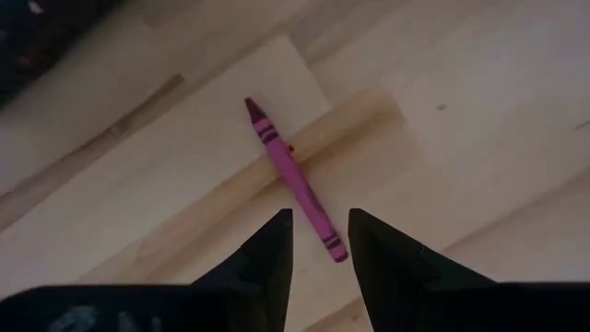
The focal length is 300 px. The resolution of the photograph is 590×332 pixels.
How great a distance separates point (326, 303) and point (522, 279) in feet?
0.346

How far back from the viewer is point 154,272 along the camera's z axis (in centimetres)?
16.0

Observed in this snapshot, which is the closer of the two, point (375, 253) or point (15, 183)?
point (375, 253)

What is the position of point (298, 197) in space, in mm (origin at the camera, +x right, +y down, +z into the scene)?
(0, 14, 147)

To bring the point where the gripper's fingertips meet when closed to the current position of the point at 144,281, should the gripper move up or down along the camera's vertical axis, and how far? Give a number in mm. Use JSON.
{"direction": "down", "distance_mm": 42}

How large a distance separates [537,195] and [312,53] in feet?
0.434

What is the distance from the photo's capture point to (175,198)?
15.1 centimetres

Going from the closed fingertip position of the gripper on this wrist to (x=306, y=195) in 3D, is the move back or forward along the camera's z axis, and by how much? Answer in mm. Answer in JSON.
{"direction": "forward", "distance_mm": 36}

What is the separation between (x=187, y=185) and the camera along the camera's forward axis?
150 mm

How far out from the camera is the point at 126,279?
162 millimetres

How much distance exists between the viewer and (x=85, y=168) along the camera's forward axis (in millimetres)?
149

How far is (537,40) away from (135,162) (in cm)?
19.7

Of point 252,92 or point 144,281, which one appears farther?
point 144,281

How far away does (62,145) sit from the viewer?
147 mm

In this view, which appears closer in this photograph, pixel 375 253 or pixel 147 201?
pixel 375 253

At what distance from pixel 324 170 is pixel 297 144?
0.061 ft

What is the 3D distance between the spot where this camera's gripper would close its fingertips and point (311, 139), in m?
0.048

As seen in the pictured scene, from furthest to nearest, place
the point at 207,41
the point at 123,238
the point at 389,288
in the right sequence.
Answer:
the point at 123,238 > the point at 207,41 > the point at 389,288

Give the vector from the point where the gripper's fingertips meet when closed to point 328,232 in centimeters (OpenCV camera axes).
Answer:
(0.5, 1.3, 3.9)

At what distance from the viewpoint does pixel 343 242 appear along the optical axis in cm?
15.5

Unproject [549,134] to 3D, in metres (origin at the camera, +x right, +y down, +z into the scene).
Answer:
(0.121, -0.017, 0.142)

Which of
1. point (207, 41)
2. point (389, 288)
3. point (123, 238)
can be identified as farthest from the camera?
point (123, 238)

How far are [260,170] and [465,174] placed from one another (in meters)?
0.101

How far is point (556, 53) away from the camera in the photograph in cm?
13.4

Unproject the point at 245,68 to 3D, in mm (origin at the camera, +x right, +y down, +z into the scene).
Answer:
(-24, -46, 138)

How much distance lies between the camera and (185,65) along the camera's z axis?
0.138m

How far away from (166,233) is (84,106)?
0.242 feet
